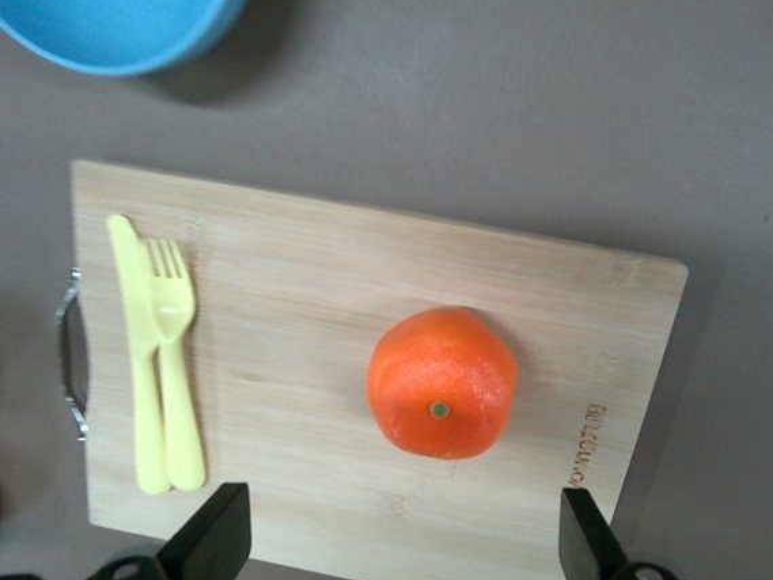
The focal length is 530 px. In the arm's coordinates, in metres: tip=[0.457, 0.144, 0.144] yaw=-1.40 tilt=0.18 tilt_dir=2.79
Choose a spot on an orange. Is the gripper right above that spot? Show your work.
Orange: at (442, 372)
Going straight down, the gripper lands at: (433, 407)
Error right in the picture ≈ 0.004 m
Error up in the picture ≈ 0.017 m
Picture right, in the arm's axes = (cos(yaw), sin(yaw)) = (cos(-1.40), sin(-1.40)) = (0.170, -0.985)
Picture up, in the arm's axes = (-sin(yaw), cos(yaw)) = (0.985, 0.170)
Move = error right * picture right + error up * picture up = 0.004 * (0.170, -0.985) + 0.017 * (0.985, 0.170) = (0.017, -0.001) m
Goal = tip + move = (0.457, 0.144) + (0.017, -0.001) = (0.474, 0.143) m
Distance to move = sqrt(0.017^2 + (-0.001)^2) = 0.017 m
Lined up (within 0.02 m)? 0.017 < 0.02, so yes
